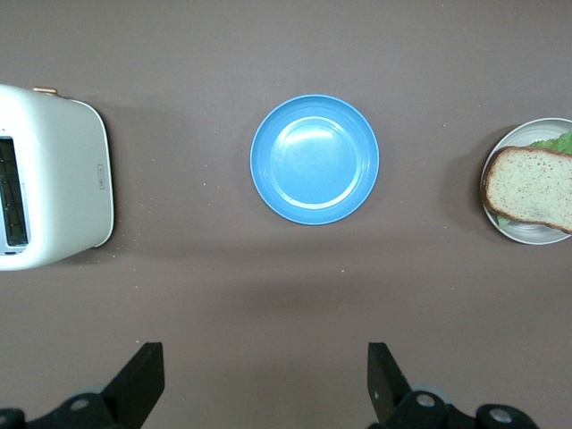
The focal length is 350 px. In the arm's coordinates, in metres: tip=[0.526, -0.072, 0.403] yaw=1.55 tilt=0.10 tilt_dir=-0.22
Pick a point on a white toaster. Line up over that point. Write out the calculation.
White toaster: at (56, 192)
Going straight down, the gripper lands at: (287, 211)
Error right in the picture: about -0.281 m
Error up in the picture: about 0.050 m
Picture right, in the arm's axes = (cos(yaw), sin(yaw)) = (cos(1.55), sin(1.55)) = (0.021, 1.000)
Picture up, in the arm's axes = (-sin(yaw), cos(yaw)) = (-1.000, 0.021)
Move = error right * picture right + error up * picture up = -0.281 * (0.021, 1.000) + 0.050 * (-1.000, 0.021) = (-0.056, -0.280) m
New position = tip + move = (0.526, -0.072) + (-0.056, -0.280) = (0.470, -0.352) m
Length of the move = sqrt((-0.056)^2 + (-0.280)^2) = 0.286 m
Lined up before moving (within 0.02 m)? 0.286 >= 0.02, so no
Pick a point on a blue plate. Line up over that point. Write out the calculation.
Blue plate: at (315, 154)
Going straight down, the gripper lands at: (287, 211)
Error right in the picture: about 0.046 m
Error up in the picture: about 0.089 m
Picture right, in the arm's axes = (cos(yaw), sin(yaw)) = (cos(1.55), sin(1.55)) = (0.021, 1.000)
Picture up, in the arm's axes = (-sin(yaw), cos(yaw)) = (-1.000, 0.021)
Move = error right * picture right + error up * picture up = 0.046 * (0.021, 1.000) + 0.089 * (-1.000, 0.021) = (-0.088, 0.048) m
New position = tip + move = (0.526, -0.072) + (-0.088, 0.048) = (0.438, -0.024) m
Length of the move = sqrt((-0.088)^2 + 0.048^2) = 0.100 m
Lined up before moving (within 0.02 m)? 0.100 >= 0.02, so no
